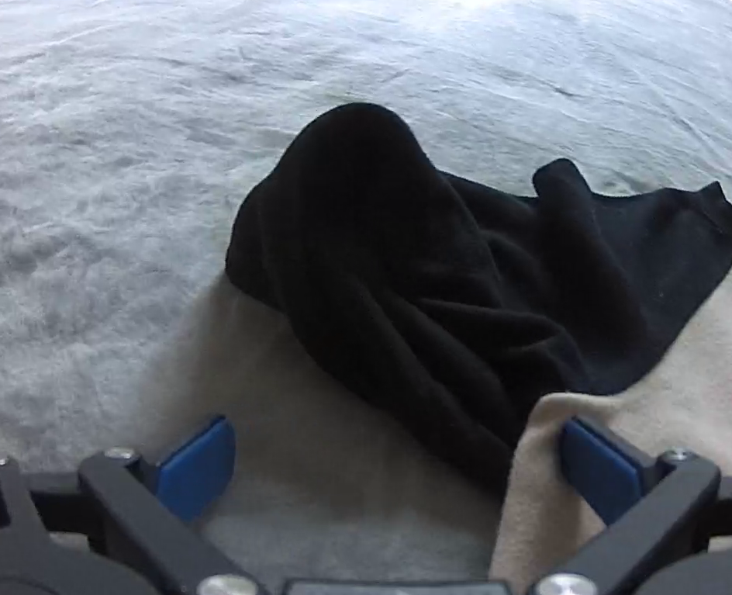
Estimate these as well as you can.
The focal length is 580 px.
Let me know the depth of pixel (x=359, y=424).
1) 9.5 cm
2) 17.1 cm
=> 2
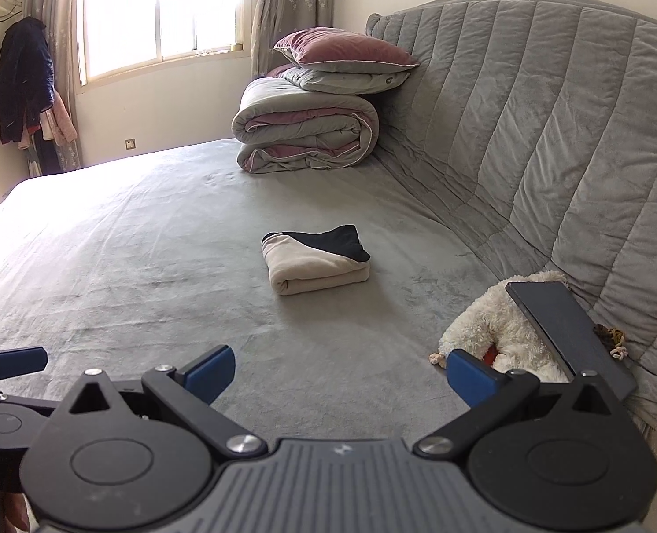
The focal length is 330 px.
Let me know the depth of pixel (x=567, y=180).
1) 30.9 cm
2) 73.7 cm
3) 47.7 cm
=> 3
